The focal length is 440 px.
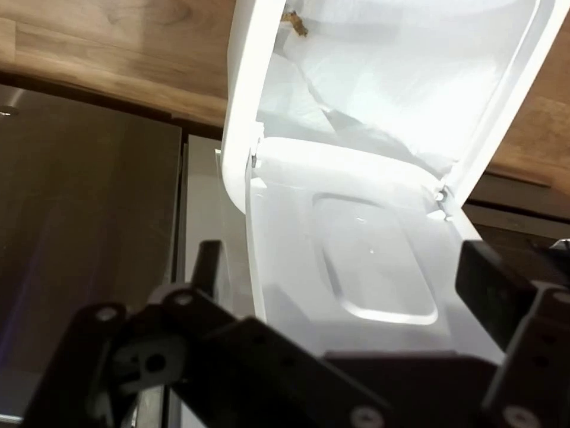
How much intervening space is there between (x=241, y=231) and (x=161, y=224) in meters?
0.12

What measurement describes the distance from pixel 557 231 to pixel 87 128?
1.01m

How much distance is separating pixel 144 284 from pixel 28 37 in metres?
0.73

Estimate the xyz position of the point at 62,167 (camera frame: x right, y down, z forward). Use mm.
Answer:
(-339, -70, 645)

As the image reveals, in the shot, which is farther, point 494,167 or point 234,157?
point 494,167

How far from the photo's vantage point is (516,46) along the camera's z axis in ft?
1.64

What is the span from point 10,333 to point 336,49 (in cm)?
60.1

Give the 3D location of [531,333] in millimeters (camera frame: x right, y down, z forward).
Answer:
(53, 26, 96)

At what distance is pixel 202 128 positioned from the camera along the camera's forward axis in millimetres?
1060

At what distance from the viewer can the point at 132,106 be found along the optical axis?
39.65 inches

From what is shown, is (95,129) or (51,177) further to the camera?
(95,129)

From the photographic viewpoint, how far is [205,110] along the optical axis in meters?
1.04

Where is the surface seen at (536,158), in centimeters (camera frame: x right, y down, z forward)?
(71.2, -15.8, 128.2)

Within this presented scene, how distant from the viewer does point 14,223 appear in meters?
0.51

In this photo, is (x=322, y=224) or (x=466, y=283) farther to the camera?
(x=322, y=224)

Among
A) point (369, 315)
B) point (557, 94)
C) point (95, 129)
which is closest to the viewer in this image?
point (369, 315)

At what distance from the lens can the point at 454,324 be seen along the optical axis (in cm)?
41.5

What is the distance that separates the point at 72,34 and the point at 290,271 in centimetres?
82.3

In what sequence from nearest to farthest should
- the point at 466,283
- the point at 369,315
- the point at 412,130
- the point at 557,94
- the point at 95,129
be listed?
1. the point at 466,283
2. the point at 369,315
3. the point at 412,130
4. the point at 95,129
5. the point at 557,94

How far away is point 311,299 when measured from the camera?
379mm

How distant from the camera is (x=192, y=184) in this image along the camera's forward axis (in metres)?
0.73

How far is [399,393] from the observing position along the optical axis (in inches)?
3.39

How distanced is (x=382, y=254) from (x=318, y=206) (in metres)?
0.09
